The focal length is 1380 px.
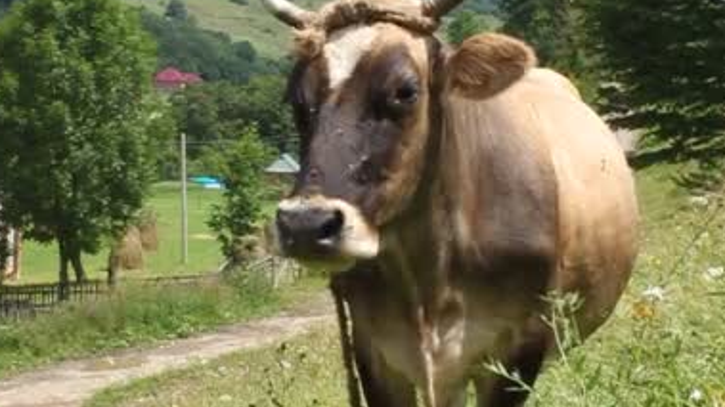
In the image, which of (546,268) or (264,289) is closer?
(546,268)

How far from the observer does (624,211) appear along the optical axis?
6.03 meters

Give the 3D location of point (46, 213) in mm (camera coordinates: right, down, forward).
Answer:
(-7646, 230, 33608)

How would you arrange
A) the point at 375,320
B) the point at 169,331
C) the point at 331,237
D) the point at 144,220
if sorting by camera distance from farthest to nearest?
the point at 144,220
the point at 169,331
the point at 375,320
the point at 331,237

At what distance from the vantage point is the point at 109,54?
3409 cm

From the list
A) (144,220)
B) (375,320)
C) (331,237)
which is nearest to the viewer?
(331,237)

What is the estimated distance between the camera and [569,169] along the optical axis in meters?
5.33

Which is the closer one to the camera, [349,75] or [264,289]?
[349,75]

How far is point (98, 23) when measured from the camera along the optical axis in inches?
1336

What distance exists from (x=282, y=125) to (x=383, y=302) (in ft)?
142

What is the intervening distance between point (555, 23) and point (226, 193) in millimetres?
14852

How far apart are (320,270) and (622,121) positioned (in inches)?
852

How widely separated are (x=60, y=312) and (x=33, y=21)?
848 centimetres

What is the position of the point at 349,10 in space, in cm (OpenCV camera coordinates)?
(-4, -62, 440)

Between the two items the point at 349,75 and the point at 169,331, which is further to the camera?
the point at 169,331

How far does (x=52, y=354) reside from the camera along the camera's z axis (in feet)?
88.6

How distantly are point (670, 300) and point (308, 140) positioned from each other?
1389mm

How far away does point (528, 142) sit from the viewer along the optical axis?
4980 millimetres

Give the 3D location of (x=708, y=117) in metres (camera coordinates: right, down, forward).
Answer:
(5.95, -1.48, 23.71)

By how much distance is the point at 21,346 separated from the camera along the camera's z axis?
27503 mm

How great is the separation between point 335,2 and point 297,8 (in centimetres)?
22

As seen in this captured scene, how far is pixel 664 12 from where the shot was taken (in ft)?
77.8

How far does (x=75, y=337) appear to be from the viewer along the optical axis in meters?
27.9
